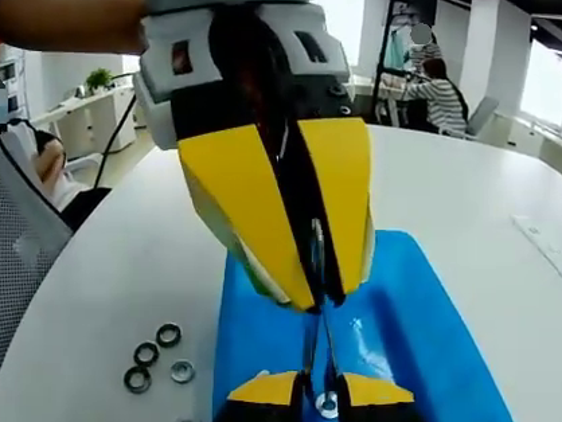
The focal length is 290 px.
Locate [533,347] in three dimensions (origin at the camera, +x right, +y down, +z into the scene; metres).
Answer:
(0.197, 0.103, 0.138)

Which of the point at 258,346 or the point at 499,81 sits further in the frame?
the point at 499,81

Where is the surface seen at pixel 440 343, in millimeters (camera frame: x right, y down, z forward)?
(86, 71, 125)

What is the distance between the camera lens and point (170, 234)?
270 millimetres

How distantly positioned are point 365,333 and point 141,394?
151 millimetres

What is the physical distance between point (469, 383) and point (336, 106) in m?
0.134

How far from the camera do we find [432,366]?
12.7 centimetres

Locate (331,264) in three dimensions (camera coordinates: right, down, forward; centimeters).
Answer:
(1.2, 1.2, 6.5)

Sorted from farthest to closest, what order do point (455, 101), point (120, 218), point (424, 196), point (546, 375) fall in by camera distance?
point (455, 101), point (424, 196), point (120, 218), point (546, 375)

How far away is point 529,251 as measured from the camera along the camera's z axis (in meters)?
0.246

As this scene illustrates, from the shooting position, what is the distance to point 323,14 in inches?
4.30

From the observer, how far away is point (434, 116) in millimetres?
1820

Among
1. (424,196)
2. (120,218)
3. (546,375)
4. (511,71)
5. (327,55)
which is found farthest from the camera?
(511,71)

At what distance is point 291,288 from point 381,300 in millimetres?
155

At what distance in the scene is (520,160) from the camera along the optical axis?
2.072 ft

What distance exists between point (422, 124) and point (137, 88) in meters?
2.291

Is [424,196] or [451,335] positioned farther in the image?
[424,196]

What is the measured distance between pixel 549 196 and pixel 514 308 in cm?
45.3

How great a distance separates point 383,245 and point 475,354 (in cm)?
10.0

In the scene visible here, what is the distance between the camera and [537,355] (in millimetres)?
131

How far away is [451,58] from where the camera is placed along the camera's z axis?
333.1cm

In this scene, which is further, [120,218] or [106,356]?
[120,218]

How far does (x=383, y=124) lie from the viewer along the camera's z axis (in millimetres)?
2196
